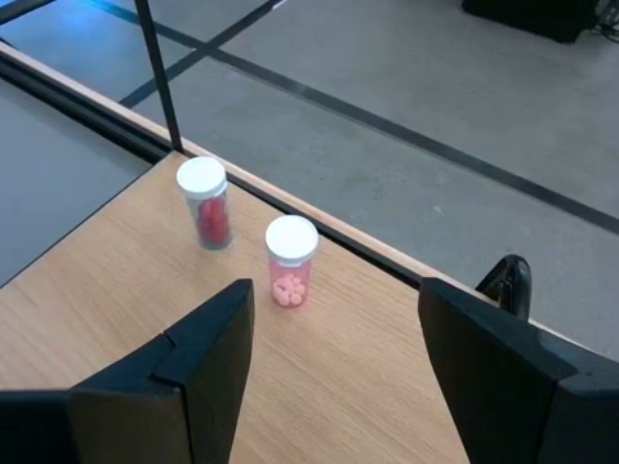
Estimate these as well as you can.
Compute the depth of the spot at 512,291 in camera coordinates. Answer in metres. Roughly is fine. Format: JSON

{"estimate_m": 0.3}

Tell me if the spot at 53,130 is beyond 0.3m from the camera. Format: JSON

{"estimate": true}

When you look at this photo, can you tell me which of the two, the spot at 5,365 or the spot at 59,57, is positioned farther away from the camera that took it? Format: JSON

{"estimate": "spot at 59,57"}

